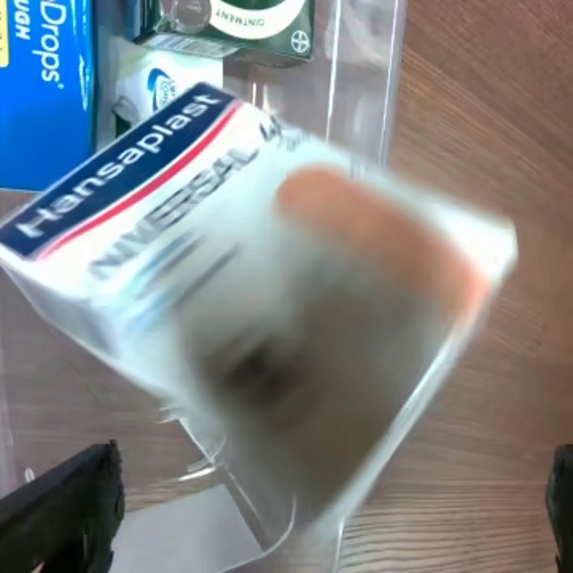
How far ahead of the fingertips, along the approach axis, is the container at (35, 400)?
118 mm

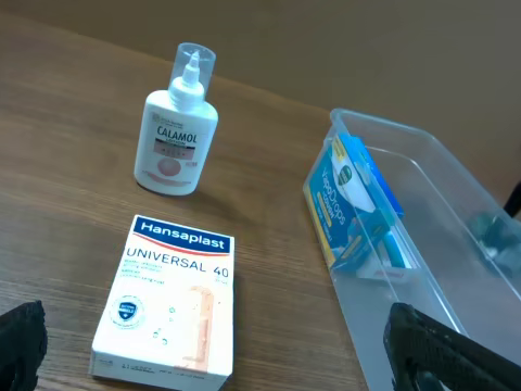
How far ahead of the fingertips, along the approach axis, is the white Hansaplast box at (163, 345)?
73 mm

